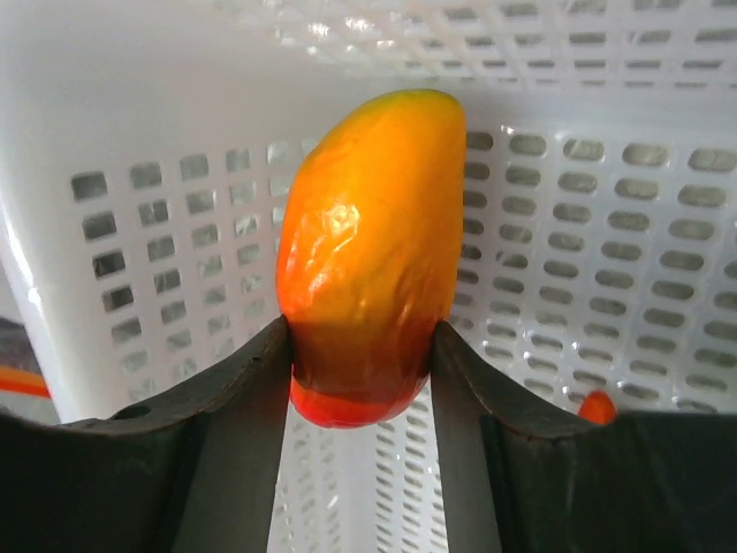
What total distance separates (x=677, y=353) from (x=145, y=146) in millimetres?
162

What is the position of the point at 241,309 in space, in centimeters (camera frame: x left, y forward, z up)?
(4.6, 15.1, -1.2)

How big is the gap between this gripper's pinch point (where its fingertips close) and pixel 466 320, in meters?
0.04

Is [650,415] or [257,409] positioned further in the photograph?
[257,409]

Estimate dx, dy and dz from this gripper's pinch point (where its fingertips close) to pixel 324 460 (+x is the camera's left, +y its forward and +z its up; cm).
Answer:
(2.0, 6.4, -7.0)

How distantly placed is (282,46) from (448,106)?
0.05 m

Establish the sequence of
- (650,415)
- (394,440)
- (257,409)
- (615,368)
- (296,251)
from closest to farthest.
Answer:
(650,415) < (257,409) < (296,251) < (615,368) < (394,440)

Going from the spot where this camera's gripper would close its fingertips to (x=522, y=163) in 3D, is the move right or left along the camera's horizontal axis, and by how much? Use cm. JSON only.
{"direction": "right", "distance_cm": 5.0}

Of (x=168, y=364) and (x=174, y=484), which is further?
(x=168, y=364)

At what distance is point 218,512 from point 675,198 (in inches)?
5.28

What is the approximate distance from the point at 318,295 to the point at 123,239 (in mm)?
52

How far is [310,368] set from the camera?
0.433 ft

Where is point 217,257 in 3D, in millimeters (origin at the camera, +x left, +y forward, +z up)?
(49, 139, 5)

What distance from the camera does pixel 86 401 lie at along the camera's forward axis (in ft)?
0.40

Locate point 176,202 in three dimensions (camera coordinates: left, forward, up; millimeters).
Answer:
(55, 123, 20)

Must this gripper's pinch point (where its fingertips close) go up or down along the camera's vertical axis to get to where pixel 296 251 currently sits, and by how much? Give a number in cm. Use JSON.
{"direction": "up", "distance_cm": 2.5}

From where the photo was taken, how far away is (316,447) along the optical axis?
0.673 ft

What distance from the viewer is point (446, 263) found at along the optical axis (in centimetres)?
13.0

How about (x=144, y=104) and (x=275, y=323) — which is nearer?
(x=144, y=104)

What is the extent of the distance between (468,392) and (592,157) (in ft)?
0.27

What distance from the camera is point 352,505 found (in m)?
0.24

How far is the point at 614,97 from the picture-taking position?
121mm

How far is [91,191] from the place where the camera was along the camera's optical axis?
10.7 centimetres

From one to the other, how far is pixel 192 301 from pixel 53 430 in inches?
3.90

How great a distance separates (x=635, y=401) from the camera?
0.493 feet

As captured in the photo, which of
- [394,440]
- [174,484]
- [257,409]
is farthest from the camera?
[394,440]

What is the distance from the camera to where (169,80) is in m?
0.10
